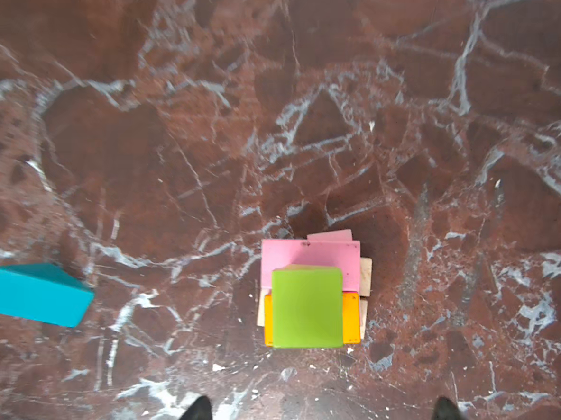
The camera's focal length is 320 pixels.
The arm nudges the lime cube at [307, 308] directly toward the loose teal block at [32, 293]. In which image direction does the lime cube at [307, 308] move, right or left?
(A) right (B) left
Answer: B
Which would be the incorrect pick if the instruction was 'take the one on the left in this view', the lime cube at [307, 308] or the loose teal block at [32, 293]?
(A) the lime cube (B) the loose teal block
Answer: A
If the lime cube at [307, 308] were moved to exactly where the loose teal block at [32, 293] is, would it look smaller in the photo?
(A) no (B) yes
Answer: B
